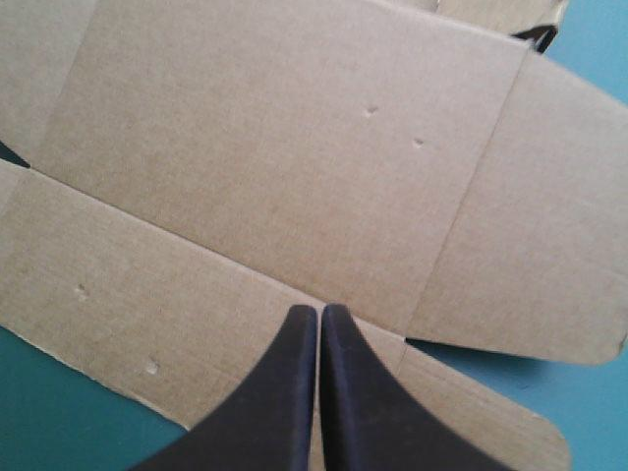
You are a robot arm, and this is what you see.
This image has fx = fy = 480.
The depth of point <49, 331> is 12.1 in.
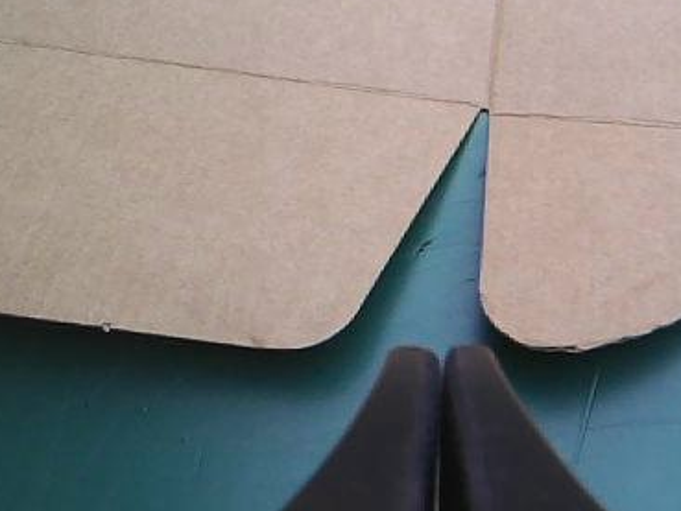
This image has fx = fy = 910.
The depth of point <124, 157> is 10.7 in.
